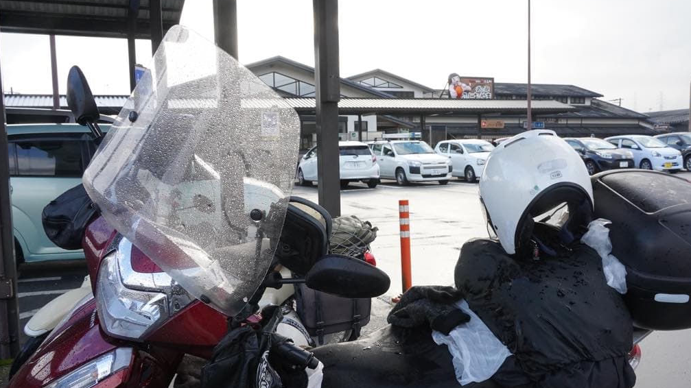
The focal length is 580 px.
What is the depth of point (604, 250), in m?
1.84
